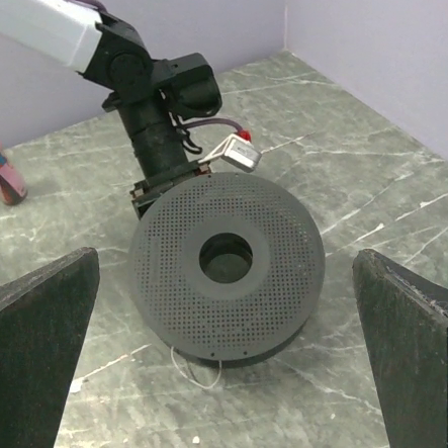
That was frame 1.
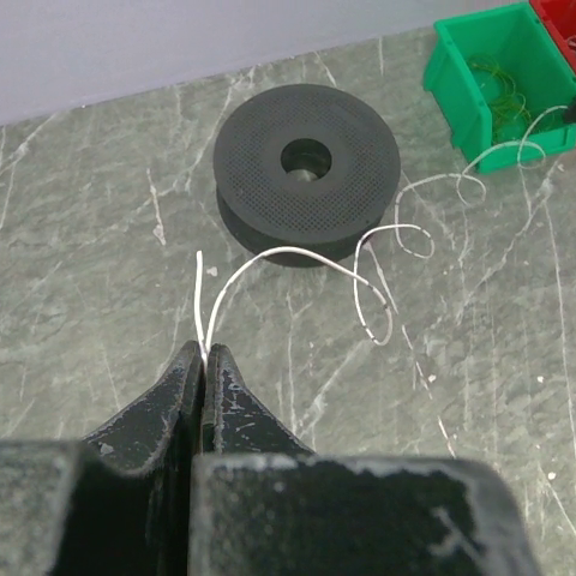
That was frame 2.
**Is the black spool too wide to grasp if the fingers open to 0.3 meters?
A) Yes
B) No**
B

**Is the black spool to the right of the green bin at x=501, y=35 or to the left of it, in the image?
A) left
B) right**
A

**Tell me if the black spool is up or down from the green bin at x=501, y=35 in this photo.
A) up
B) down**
B

